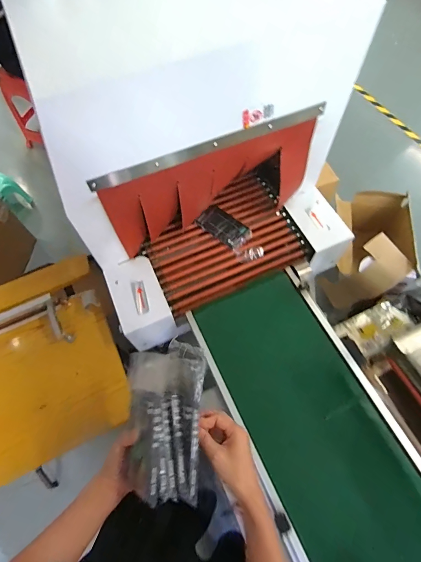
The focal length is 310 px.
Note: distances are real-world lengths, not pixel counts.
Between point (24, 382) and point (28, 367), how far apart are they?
37 mm

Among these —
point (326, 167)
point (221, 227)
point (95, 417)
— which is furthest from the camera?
point (326, 167)

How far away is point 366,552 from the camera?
560 millimetres

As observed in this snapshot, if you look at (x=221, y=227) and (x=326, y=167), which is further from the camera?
(x=326, y=167)

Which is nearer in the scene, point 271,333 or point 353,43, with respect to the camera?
point 353,43

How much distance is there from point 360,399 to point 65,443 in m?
0.66

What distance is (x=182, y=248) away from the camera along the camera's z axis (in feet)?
2.79

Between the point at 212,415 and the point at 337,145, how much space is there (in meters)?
2.61

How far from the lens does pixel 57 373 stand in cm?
78.1

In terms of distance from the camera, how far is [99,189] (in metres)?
0.60

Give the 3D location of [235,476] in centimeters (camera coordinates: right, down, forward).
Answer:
(3.4, 27.0, 43.2)

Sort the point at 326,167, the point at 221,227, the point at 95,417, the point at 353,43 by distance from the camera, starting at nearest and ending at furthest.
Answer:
the point at 353,43
the point at 95,417
the point at 221,227
the point at 326,167

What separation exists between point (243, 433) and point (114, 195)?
49.5 cm

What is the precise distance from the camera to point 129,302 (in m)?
0.77

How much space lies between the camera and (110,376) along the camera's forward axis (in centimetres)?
78.2

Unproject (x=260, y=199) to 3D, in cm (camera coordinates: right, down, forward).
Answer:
(14.7, -23.9, 91.8)

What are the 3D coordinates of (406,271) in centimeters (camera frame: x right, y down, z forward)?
(82.9, -4.1, 132.1)

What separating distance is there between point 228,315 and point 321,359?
10.05 inches

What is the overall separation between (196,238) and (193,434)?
1.727ft

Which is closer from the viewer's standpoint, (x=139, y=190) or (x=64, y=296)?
(x=139, y=190)

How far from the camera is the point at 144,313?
0.75 meters

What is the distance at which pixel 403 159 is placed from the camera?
2.37 meters

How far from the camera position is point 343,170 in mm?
2612
